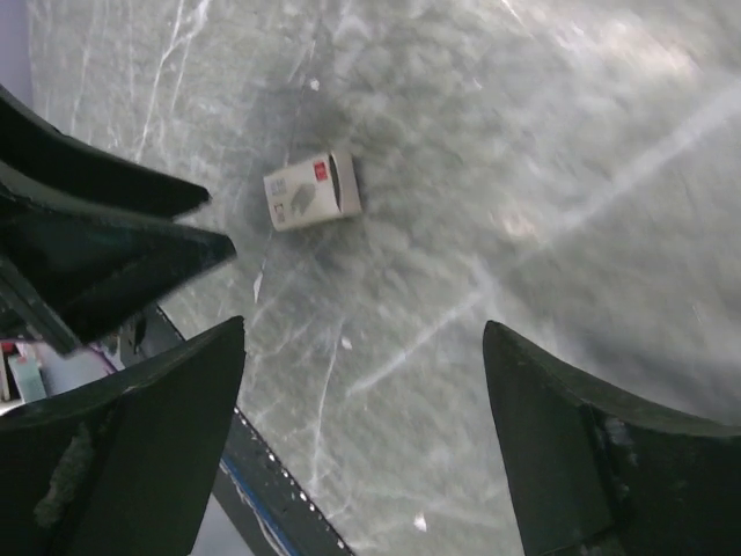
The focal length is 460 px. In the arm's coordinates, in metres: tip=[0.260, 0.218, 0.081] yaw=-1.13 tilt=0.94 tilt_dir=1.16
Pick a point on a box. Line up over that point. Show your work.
Box: at (313, 191)
Spot straight below the gripper: (476, 292)
Error right in the picture ≈ -0.085 m
Error up in the picture ≈ 0.042 m
Picture right, in the arm's axes = (cos(yaw), sin(yaw)) = (cos(-1.13), sin(-1.13)) = (0.427, -0.904)
Picture up, in the arm's axes = (-sin(yaw), cos(yaw)) = (0.904, 0.427)
Move = error right · picture right + error up · picture up = -0.085 · (0.427, -0.904) + 0.042 · (0.904, 0.427) = (0.002, 0.095) m
New position = tip + move = (0.260, 0.218) + (0.002, 0.095) = (0.262, 0.313) m
Length of the move = √(0.002² + 0.095²) = 0.095 m
Already lined up (within 0.02 m)? 0.095 ≥ 0.02, so no
